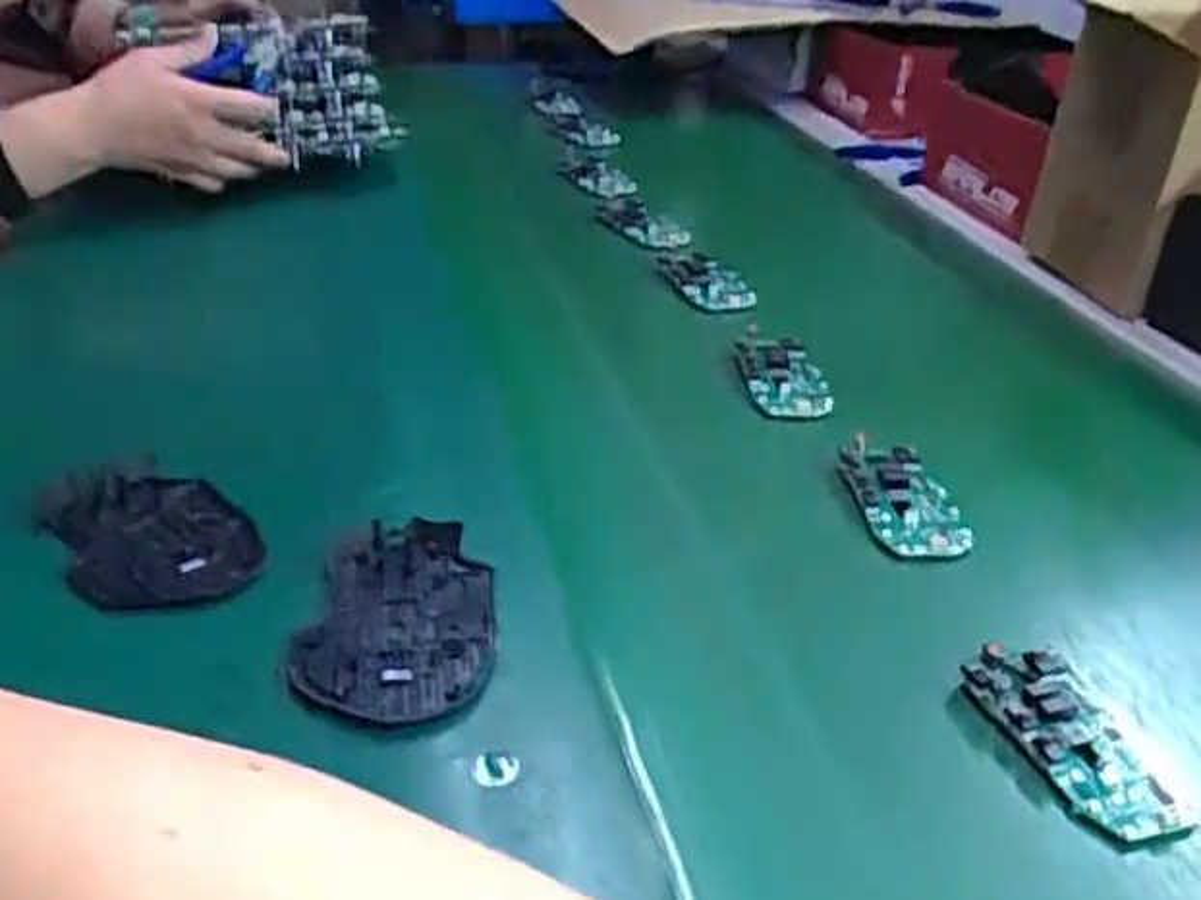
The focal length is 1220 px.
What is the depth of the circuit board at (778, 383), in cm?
67.5
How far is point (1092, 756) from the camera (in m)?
0.42
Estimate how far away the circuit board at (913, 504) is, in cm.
56.3
